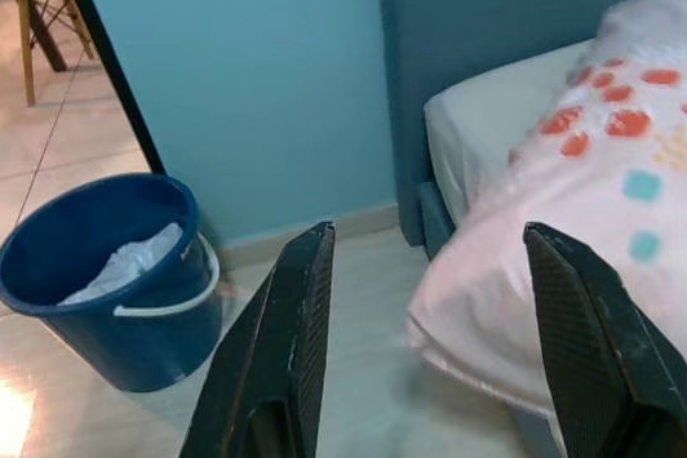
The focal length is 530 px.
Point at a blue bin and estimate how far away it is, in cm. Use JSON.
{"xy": [62, 236], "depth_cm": 88.7}
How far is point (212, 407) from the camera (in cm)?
6.7
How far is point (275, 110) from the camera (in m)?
0.909
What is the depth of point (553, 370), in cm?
9.5
